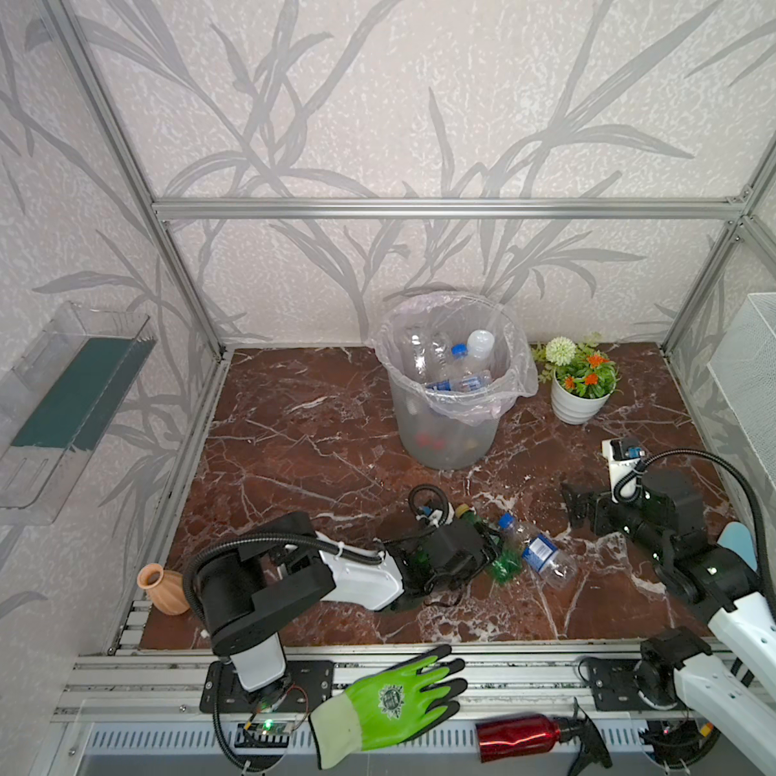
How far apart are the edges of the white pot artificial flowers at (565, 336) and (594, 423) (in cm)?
21.0
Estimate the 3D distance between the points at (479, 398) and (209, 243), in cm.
70.4
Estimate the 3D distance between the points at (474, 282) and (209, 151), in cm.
60.5
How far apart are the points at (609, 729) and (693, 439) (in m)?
0.615
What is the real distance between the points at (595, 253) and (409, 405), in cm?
56.6
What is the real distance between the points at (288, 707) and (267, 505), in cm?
35.9
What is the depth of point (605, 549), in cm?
89.7
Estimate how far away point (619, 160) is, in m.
0.910
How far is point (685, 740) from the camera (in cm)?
71.7
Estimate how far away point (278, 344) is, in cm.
125.9
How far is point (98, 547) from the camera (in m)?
0.833
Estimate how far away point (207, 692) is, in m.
0.740
